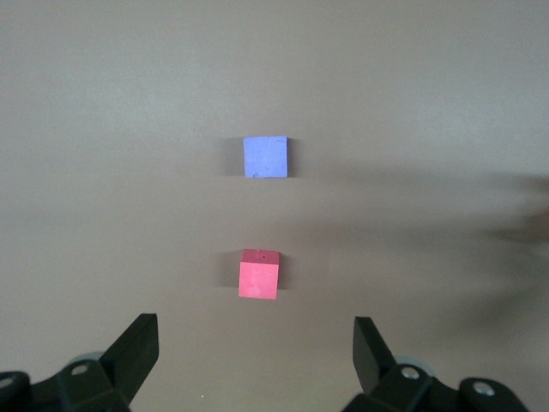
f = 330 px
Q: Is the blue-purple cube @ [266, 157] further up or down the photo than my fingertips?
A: Up
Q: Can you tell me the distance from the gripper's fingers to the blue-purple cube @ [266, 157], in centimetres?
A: About 34.3 centimetres
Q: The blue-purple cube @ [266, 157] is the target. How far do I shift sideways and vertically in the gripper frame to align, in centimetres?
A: Left: 0.6 centimetres, up: 10.9 centimetres
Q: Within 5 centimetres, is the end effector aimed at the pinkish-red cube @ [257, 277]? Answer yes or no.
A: No
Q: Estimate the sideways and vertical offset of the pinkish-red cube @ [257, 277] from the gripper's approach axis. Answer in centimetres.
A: Left: 2.1 centimetres, down: 7.5 centimetres
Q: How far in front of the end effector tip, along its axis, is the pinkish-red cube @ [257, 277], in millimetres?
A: About 350 millimetres
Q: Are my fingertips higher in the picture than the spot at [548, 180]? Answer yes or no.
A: No
